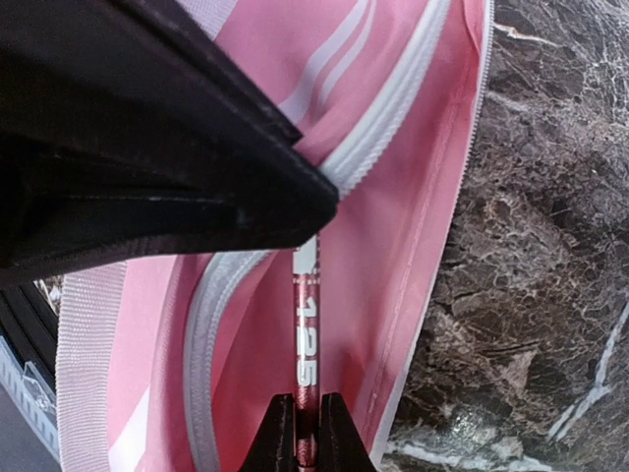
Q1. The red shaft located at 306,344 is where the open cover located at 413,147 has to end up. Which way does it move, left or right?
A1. left

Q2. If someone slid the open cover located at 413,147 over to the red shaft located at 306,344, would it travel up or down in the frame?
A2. down

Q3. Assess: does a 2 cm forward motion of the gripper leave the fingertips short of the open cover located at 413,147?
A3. yep

